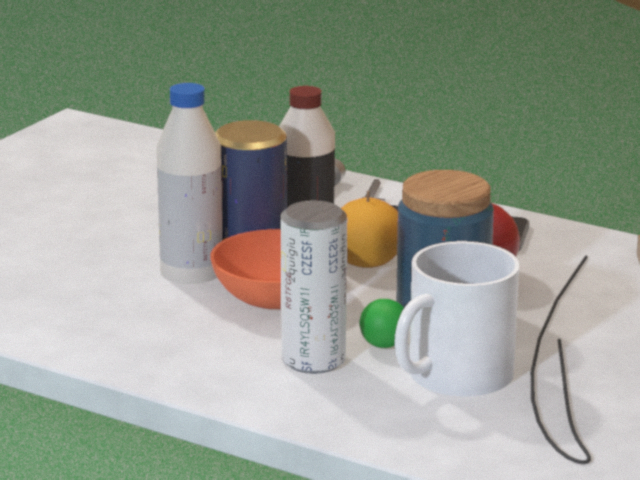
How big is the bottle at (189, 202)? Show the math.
Physical span ~ 18.0 cm
Edges: (187, 83), (191, 283)
Apparent span = sqrt((191 - 187)**2 + (283 - 83)**2) = 200 px
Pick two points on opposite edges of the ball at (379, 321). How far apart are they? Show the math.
Physical span ~ 4.0 cm
Edges: (373, 345), (385, 298)
Apparent span = sqrt((385 - 373)**2 + (345 - 298)**2) = 49 px
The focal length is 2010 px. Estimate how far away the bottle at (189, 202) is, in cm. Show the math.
Depth = focal length * physical span / apparent span = 2010 * 18.0 / 200 = 180.9 cm
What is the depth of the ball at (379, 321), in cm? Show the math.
Depth = focal length * physical span / apparent span = 2010 * 4.0 / 49 = 164.1 cm
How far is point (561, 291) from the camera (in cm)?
177.2
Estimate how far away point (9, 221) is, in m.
1.920
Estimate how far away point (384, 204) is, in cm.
180.9
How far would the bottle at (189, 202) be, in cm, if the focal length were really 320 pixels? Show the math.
Depth = focal length * physical span / apparent span = 320 * 18.0 / 200 = 28.8 cm
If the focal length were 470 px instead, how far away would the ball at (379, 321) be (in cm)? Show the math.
Depth = focal length * physical span / apparent span = 470 * 4.0 / 49 = 38.4 cm
